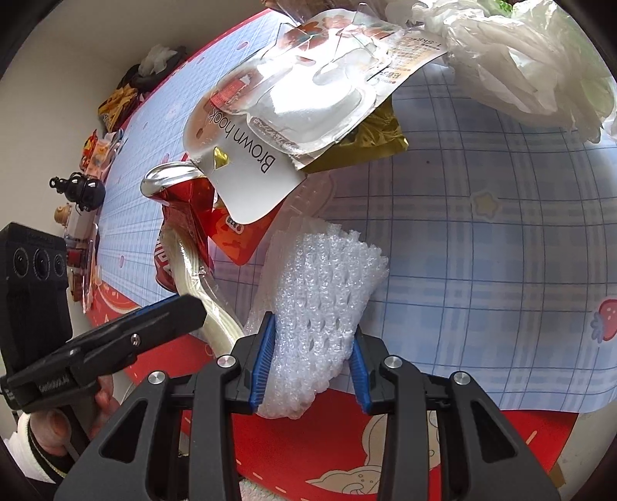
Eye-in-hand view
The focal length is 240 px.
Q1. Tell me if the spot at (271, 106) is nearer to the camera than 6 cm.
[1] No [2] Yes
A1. [1]

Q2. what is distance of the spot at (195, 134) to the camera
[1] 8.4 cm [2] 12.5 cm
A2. [2]

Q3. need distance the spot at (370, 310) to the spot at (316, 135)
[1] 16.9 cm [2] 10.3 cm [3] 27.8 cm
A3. [2]

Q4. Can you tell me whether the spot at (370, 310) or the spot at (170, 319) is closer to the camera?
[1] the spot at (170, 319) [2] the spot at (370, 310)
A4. [1]

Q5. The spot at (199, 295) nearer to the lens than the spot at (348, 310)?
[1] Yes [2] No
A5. [2]

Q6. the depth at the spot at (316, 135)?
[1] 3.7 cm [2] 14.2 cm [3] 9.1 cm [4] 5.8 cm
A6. [3]

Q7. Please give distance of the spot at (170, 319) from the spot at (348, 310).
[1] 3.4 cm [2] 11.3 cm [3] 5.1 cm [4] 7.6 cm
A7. [4]

